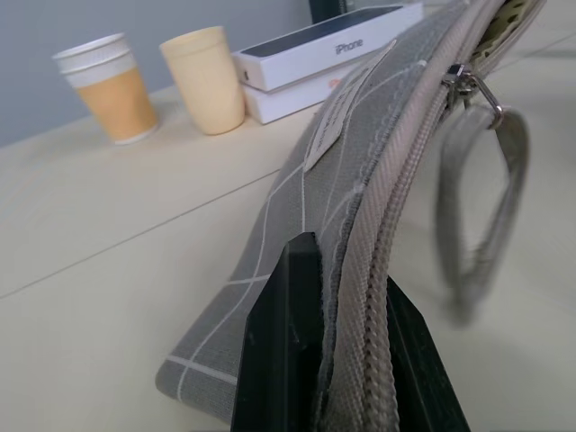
> Find which of pixel column 158, row 145 and pixel column 392, row 321 lies farther from the camera.
Pixel column 158, row 145
> Find which of pixel column 159, row 228 and pixel column 387, row 19 lies farther from the camera.
Pixel column 387, row 19
> Find which of pixel column 322, row 56 and pixel column 307, row 214 lies farther from the camera.
Pixel column 322, row 56
> What's the depth of pixel column 365, row 228 in this frame?
6.6 cm
> how far is pixel column 159, row 228 from pixel column 322, row 56 in real life
21.5 cm
> how far between pixel column 158, row 145 and pixel column 392, row 321
36.0 cm
